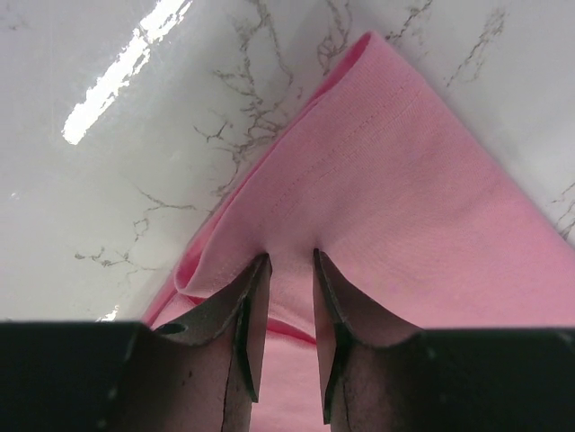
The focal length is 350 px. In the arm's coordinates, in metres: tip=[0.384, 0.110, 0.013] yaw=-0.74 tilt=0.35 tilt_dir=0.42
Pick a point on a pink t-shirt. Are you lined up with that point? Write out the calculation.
Pink t-shirt: pixel (386, 180)
Spot straight below the gripper: (288, 261)
Error right in the image: about 0.038 m
Error up in the image: about 0.036 m
Image right, in the arm's axes = (cos(yaw), sin(yaw)) = (cos(-0.74), sin(-0.74)) = (0.738, -0.674)
Image up, in the arm's axes = (-sin(yaw), cos(yaw)) = (0.674, 0.738)
Move = error right * image right + error up * image up = 0.038 * (0.738, -0.674) + 0.036 * (0.674, 0.738) = (0.052, 0.001) m
Goal = tip + move = (0.384, 0.110) + (0.052, 0.001) = (0.436, 0.111) m
Length of the move = sqrt(0.052^2 + 0.001^2) = 0.052 m
Lined up (within 0.02 m)? 0.052 >= 0.02, so no
